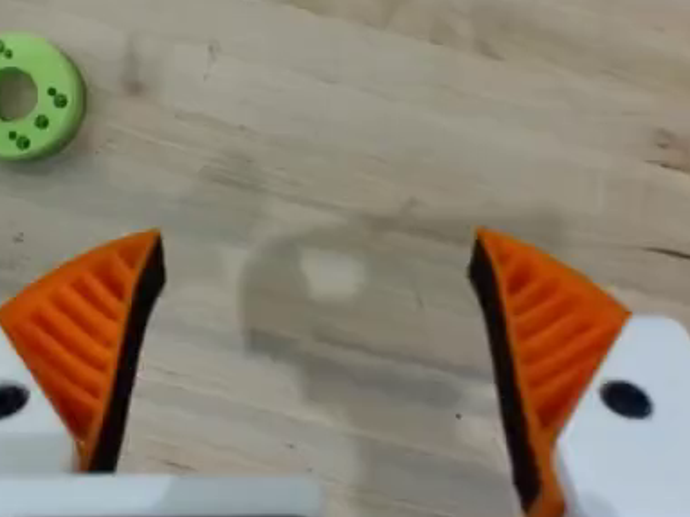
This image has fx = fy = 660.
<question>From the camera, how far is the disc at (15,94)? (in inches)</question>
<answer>From the viewpoint of this photo, the disc at (15,94) is 17.8 in away.</answer>
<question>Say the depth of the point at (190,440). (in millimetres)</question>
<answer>In this image, the depth of the point at (190,440) is roughly 472 mm.</answer>
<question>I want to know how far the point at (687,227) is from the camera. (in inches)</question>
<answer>The z-distance from the camera to the point at (687,227) is 19.4 in.</answer>
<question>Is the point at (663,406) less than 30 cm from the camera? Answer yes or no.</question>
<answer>Yes</answer>
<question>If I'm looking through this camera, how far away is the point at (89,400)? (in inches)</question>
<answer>In this image, the depth of the point at (89,400) is roughly 6.0 in.</answer>
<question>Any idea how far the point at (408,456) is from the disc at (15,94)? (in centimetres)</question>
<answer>Taking depth into account, the point at (408,456) and the disc at (15,94) are 38.3 cm apart.</answer>
